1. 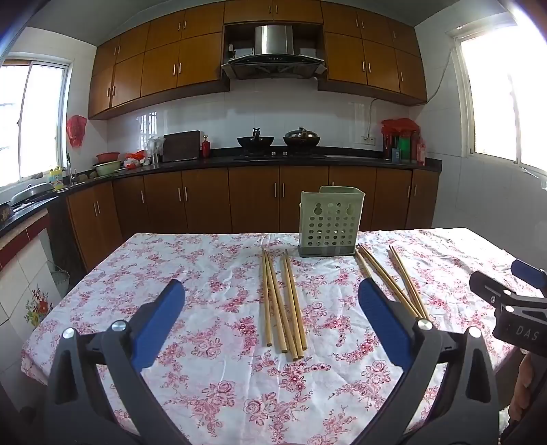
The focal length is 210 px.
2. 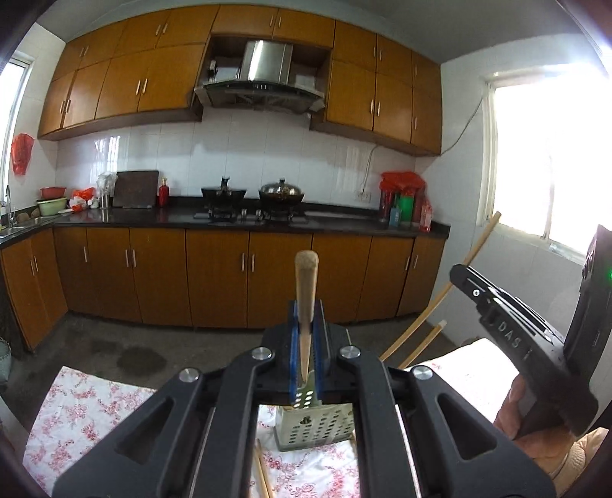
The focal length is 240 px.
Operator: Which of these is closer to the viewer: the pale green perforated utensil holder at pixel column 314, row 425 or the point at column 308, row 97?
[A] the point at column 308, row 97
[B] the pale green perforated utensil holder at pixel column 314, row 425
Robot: B
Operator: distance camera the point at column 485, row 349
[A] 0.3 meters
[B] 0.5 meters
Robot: B
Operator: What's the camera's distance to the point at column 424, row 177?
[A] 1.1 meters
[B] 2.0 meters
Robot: B
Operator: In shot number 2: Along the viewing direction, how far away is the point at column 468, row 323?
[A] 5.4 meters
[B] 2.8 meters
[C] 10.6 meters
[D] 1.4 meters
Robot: D
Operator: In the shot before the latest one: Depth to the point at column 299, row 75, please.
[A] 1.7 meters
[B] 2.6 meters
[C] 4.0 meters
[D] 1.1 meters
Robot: A
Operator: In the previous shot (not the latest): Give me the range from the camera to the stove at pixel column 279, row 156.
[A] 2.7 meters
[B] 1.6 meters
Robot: B
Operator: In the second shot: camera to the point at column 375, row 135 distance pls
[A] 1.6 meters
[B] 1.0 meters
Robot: A
